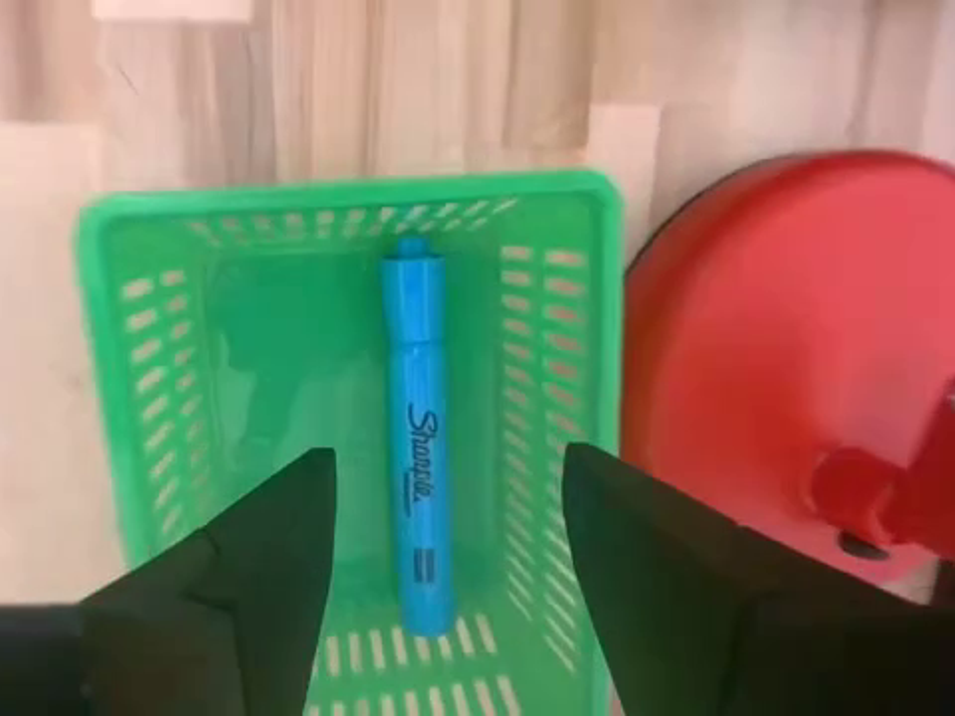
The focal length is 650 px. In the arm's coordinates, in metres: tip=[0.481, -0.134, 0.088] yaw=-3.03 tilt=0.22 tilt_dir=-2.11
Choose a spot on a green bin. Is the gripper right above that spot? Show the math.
Green bin: at (150, 358)
Spot straight below the gripper: (396, 380)
Error right in the picture ≈ -0.060 m
Error up in the picture ≈ 0.012 m
Picture right, in the arm's axes = (cos(yaw), sin(yaw)) = (cos(-3.03), sin(-3.03)) = (-0.994, -0.111)
Picture up, in the arm's axes = (-sin(yaw), cos(yaw)) = (0.111, -0.994)
Move = error right * picture right + error up * picture up = -0.060 * (-0.994, -0.111) + 0.012 * (0.111, -0.994) = (0.061, -0.005) m
New position = tip + move = (0.481, -0.134) + (0.061, -0.005) = (0.542, -0.139) m
Length of the move = sqrt(0.061^2 + (-0.005)^2) = 0.061 m
Lined up (within 0.02 m)? 0.061 >= 0.02, so no
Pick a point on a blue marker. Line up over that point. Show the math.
Blue marker: at (414, 462)
Spot straight below the gripper: (396, 380)
Error right in the picture ≈ 0.005 m
Error up in the picture ≈ -0.025 m
Picture right, in the arm's axes = (cos(yaw), sin(yaw)) = (cos(-3.03), sin(-3.03)) = (-0.994, -0.111)
Picture up, in the arm's axes = (-sin(yaw), cos(yaw)) = (0.111, -0.994)
Move = error right * picture right + error up * picture up = 0.005 * (-0.994, -0.111) + (-0.025) * (0.111, -0.994) = (-0.008, 0.024) m
New position = tip + move = (0.481, -0.134) + (-0.008, 0.024) = (0.473, -0.110) m
Length of the move = sqrt((-0.008)^2 + 0.024^2) = 0.025 m
Lined up before the move (within 0.02 m)? 0.025 >= 0.02, so no
